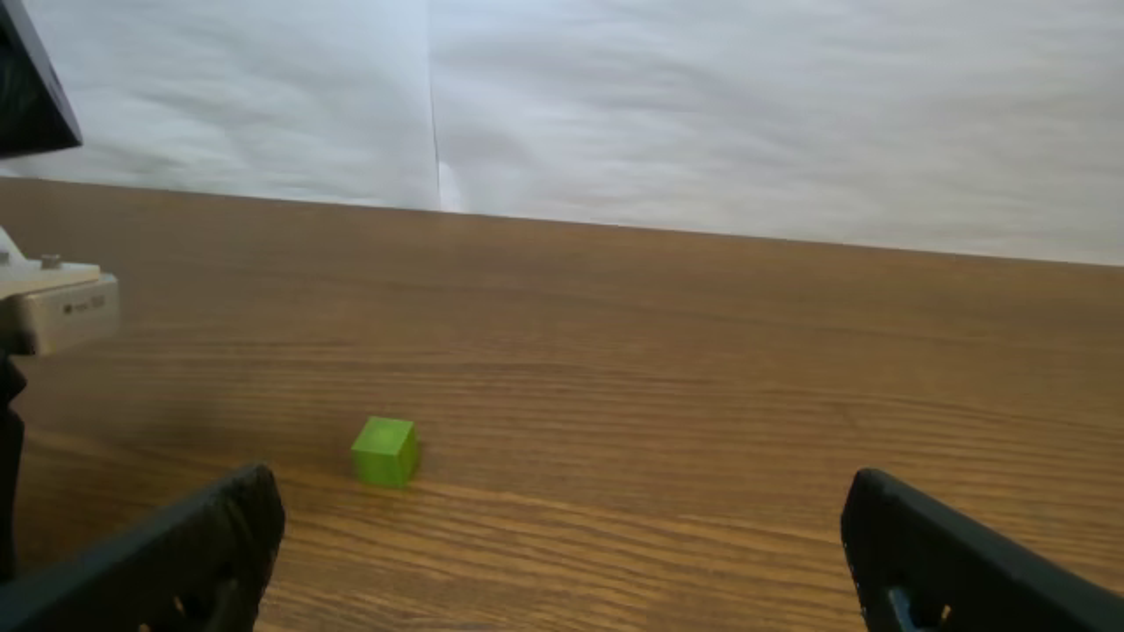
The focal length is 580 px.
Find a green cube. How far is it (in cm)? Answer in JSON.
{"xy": [385, 450], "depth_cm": 30.4}
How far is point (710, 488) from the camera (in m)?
0.32
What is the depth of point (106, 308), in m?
0.23
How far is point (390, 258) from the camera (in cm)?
55.7
